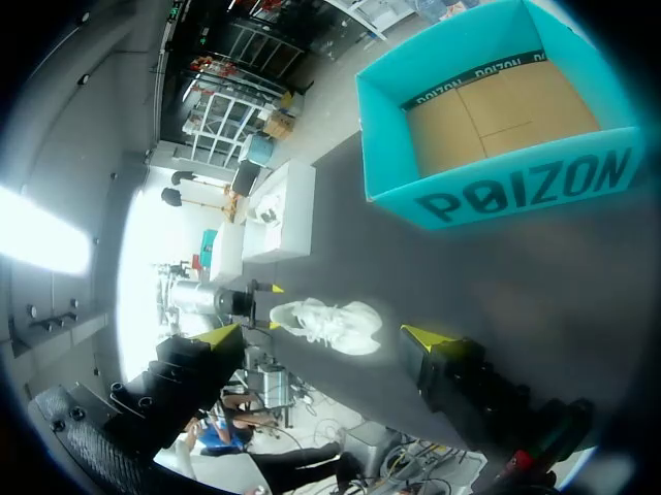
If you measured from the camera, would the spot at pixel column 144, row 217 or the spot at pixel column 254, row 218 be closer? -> The spot at pixel column 254, row 218.
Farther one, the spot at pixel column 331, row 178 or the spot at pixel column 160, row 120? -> The spot at pixel column 160, row 120.
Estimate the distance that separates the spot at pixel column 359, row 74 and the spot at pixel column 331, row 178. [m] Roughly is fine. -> 0.33 metres.
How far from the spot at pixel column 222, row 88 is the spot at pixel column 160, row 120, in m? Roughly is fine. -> 2.44 metres.
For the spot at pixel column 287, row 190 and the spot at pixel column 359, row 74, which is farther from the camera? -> The spot at pixel column 287, row 190.
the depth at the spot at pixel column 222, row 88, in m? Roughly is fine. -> 2.21 metres.
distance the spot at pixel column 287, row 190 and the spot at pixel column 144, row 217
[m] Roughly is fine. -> 4.60 metres.
